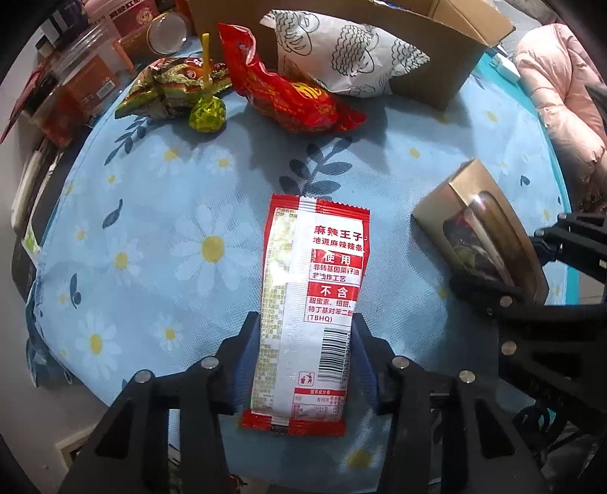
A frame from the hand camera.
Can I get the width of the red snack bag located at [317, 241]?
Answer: Side to side, the width of the red snack bag located at [317, 241] is about 0.046 meters.
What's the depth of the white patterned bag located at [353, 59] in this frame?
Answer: From the viewpoint of this photo, the white patterned bag located at [353, 59] is 0.098 meters away.
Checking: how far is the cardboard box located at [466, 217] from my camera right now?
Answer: The image puts the cardboard box located at [466, 217] at a depth of 0.093 meters.
